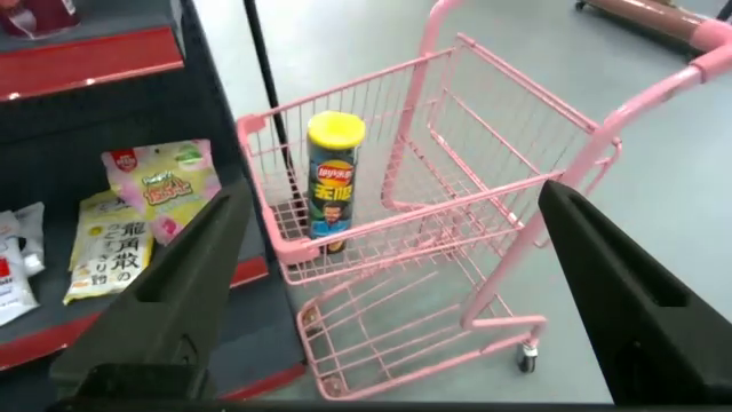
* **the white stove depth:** No white stove visible
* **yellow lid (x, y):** (335, 128)
